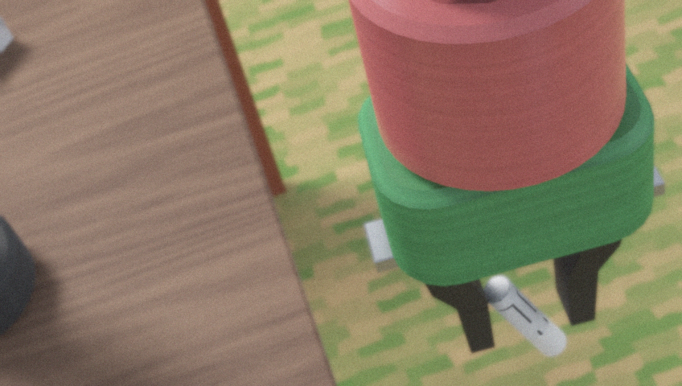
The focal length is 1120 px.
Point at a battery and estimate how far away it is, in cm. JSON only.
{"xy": [524, 316], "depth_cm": 38.5}
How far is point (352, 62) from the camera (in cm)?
174.9
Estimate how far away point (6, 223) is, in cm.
63.7
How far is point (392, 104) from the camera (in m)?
0.291
